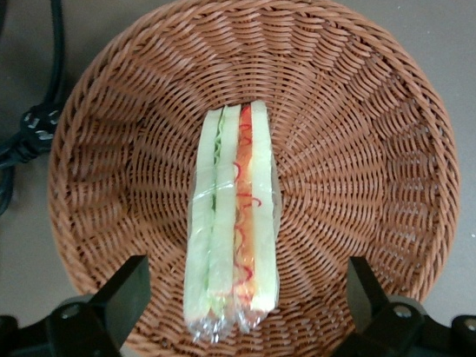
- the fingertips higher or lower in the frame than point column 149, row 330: higher
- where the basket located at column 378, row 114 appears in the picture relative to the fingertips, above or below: above
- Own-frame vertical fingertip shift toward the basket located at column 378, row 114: up
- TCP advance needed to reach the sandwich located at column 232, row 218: 3.3 cm
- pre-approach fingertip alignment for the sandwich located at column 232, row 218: 1.3 cm left, then 0.9 cm up
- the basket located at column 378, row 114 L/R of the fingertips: right
